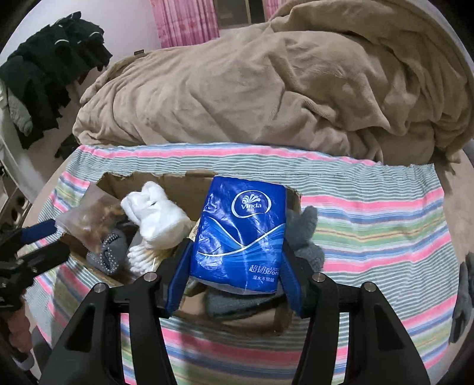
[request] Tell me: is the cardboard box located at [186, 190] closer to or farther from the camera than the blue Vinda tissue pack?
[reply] Farther
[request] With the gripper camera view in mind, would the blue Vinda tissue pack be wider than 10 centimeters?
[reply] No
